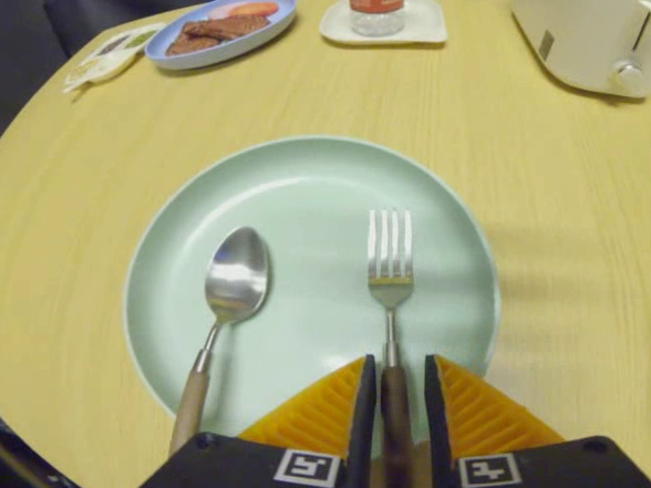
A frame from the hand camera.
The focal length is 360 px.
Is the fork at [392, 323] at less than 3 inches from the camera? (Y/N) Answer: N
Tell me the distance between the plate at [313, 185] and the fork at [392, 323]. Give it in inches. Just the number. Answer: 4.3
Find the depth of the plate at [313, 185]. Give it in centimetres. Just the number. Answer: 22.5
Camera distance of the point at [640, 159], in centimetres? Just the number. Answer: 19.9
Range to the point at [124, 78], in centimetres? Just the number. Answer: 37.0
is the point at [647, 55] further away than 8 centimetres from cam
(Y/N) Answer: Y
